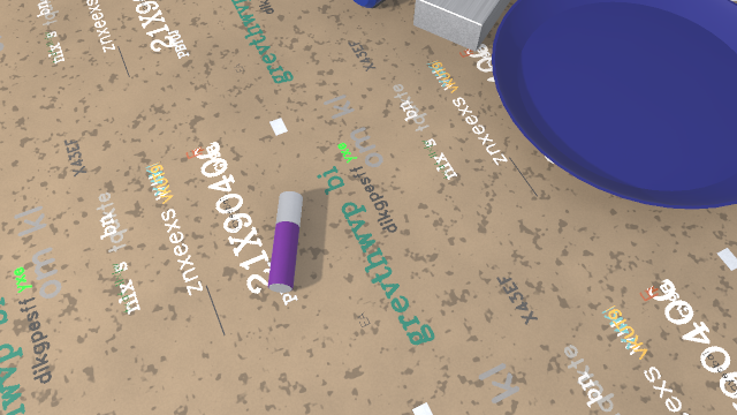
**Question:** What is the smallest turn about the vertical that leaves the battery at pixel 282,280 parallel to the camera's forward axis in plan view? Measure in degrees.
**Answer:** 1 degree

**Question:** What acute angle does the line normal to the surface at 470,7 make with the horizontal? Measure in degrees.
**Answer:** 90 degrees

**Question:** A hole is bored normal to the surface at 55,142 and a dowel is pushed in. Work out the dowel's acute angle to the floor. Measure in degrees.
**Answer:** 90 degrees

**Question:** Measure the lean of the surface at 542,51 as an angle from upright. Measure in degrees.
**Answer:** 90 degrees

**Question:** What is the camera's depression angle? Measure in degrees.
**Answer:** 61 degrees

